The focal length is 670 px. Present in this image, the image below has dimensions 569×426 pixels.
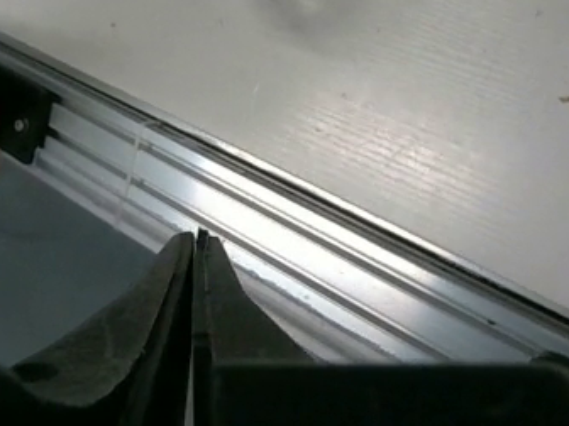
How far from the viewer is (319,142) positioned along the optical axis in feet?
1.39

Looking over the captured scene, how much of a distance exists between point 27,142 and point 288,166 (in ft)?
0.83

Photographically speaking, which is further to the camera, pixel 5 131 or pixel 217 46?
pixel 5 131

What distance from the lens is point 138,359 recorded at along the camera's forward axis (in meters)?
0.09

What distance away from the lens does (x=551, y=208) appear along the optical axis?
1.183ft

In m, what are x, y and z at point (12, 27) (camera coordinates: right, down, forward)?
(-0.242, -0.165, 0.563)

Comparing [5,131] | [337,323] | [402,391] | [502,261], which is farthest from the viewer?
[5,131]

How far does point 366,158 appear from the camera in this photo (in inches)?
16.12

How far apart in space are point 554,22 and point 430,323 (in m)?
0.18

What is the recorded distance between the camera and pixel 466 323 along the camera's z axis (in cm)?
39.2

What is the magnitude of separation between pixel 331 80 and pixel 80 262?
276 millimetres

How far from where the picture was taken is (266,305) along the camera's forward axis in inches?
3.93

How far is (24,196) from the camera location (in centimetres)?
58.2

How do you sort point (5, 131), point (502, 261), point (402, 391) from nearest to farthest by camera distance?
point (402, 391)
point (502, 261)
point (5, 131)

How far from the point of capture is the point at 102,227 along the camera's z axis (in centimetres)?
53.5

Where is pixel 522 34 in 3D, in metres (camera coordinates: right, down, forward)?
(0.124, -0.094, 0.354)

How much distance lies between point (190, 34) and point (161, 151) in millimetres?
90

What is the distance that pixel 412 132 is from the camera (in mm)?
392

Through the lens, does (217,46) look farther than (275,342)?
Yes

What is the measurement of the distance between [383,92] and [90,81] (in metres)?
0.25

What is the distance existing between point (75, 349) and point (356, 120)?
343mm

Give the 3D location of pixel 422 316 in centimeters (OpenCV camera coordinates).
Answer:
(8.0, 6.0, 40.5)

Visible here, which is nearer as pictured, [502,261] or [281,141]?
[502,261]
